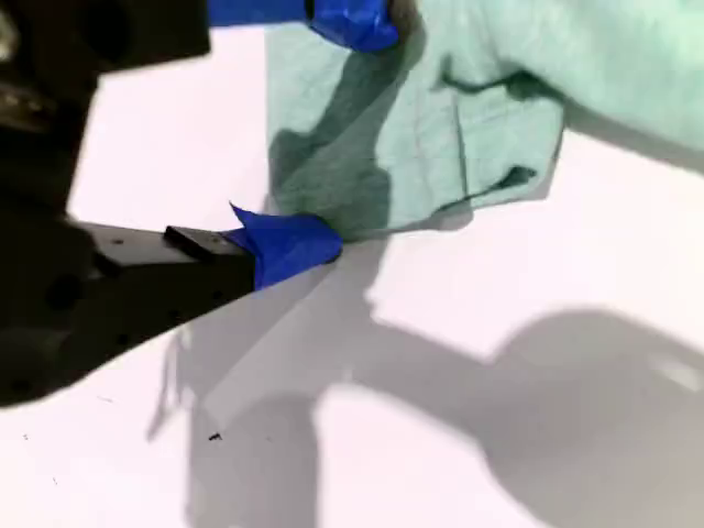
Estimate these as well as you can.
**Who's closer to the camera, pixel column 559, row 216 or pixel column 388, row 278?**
pixel column 559, row 216

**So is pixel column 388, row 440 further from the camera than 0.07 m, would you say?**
yes

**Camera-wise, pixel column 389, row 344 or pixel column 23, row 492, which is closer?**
pixel column 389, row 344

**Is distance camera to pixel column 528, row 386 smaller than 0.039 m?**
no

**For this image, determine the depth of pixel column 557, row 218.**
about 0.093 m

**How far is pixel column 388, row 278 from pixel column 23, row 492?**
about 0.203 m

